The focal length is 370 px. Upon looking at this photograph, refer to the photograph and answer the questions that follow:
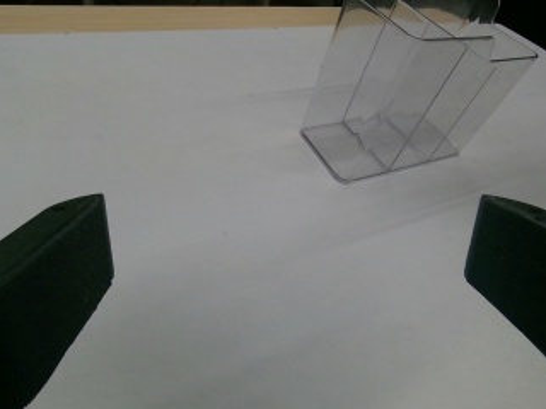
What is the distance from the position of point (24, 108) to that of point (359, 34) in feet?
0.690

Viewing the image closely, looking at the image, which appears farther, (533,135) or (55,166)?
(533,135)

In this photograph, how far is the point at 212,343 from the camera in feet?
0.529

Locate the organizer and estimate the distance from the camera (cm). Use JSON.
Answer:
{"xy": [415, 94], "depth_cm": 20.9}

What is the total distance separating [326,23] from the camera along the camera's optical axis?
0.461 meters

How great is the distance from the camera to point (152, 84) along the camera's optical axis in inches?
10.89

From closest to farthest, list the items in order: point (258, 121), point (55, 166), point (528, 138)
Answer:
point (55, 166) < point (258, 121) < point (528, 138)

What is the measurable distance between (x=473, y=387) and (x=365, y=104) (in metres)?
0.158

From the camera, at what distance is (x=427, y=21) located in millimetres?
234

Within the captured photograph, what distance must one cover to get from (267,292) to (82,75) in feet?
0.690

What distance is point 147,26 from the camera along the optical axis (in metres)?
0.367

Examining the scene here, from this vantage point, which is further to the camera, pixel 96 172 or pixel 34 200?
pixel 96 172

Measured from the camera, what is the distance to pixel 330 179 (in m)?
0.250

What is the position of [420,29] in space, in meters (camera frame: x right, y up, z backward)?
(0.095, 0.113, -0.239)

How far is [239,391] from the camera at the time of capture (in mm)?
151

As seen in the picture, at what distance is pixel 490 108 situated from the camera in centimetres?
26.3

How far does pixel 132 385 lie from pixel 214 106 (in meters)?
0.196

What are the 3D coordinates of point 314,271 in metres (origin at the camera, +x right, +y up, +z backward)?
(0.022, -0.036, -0.198)
